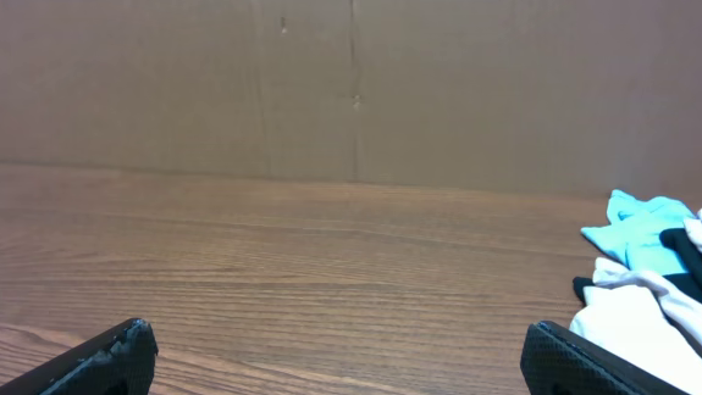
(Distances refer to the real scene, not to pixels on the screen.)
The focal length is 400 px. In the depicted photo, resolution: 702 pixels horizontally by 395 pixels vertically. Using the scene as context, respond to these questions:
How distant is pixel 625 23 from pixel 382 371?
50.0 cm

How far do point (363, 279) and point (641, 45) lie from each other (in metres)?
0.450

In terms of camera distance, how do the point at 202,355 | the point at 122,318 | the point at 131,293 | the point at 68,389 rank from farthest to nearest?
the point at 131,293 > the point at 122,318 > the point at 202,355 > the point at 68,389

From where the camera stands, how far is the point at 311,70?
1.907 ft

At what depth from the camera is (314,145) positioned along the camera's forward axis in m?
0.634

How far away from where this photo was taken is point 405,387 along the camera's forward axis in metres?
0.299

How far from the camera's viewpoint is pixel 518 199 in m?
0.583

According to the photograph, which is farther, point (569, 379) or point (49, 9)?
point (49, 9)

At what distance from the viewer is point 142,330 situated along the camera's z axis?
0.088 metres

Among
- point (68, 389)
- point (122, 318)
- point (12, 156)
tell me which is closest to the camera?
point (68, 389)

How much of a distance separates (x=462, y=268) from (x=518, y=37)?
0.313m

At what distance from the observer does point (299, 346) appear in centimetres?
33.5

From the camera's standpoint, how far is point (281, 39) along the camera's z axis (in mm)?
569

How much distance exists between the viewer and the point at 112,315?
0.371 meters

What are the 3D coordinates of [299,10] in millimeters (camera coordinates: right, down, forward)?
(-72, -261, 547)

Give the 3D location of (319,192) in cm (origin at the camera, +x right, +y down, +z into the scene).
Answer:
(-5.0, -0.9, 61.8)

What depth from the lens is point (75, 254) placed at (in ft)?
1.533

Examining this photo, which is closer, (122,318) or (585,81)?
(122,318)

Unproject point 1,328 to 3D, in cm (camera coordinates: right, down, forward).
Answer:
(-32.5, 12.2, 35.5)

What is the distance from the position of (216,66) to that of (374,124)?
261 mm

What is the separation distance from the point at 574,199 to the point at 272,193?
17.56 inches

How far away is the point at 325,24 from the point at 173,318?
421 millimetres

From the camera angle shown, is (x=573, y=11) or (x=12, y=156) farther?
(x=12, y=156)
